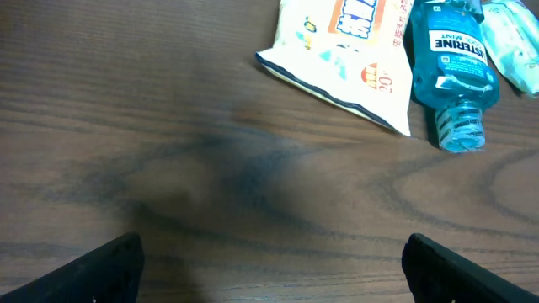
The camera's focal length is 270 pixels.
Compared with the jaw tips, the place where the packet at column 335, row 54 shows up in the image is higher.
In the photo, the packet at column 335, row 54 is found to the right of the gripper.
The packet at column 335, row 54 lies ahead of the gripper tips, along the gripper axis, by 15.0 centimeters.
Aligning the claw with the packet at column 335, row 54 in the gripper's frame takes 5.0 centimeters right and 4.8 centimeters up.
